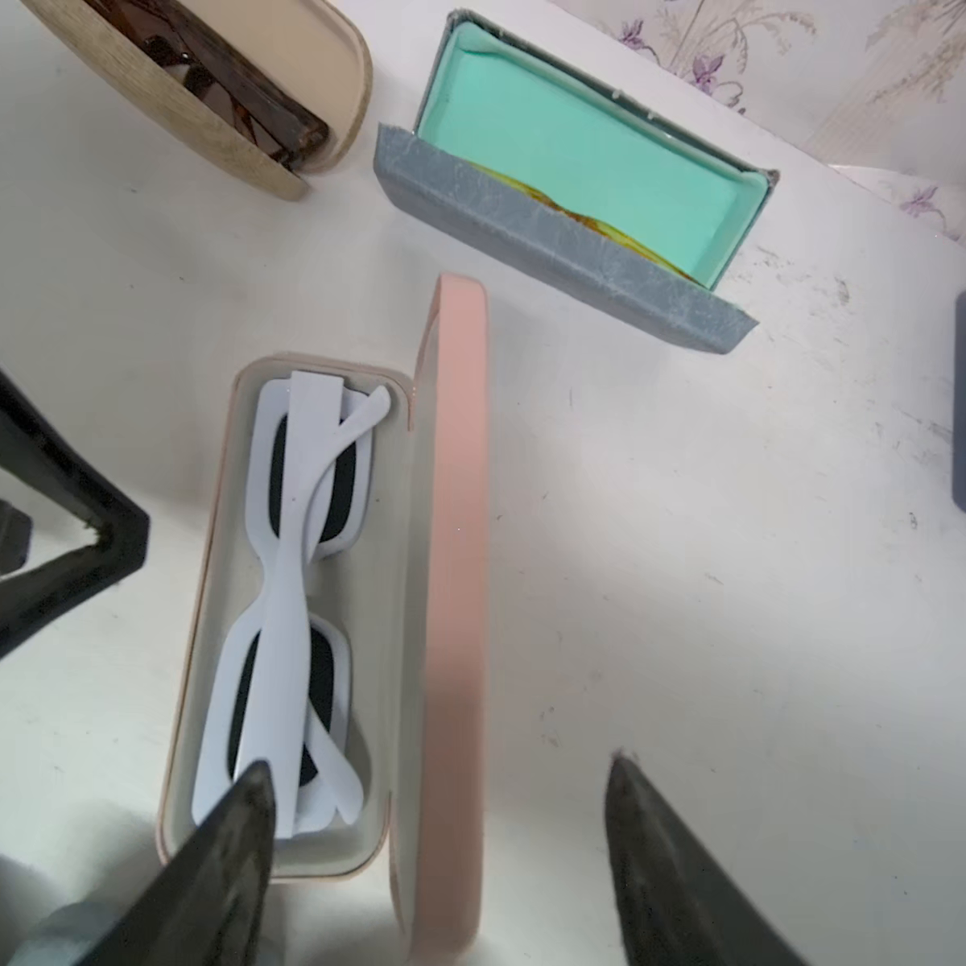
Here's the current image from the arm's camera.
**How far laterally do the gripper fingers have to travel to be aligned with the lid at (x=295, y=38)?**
Probably 6.1 cm left.

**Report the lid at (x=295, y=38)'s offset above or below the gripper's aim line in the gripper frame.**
A correction of 14.6 cm up.

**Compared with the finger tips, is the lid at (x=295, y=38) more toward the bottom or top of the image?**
The lid at (x=295, y=38) is closer to the top edge than the finger tips.

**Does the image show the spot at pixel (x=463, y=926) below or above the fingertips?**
In the image, the spot at pixel (x=463, y=926) is below the fingertips.

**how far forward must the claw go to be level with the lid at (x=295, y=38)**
23.8 cm ahead.

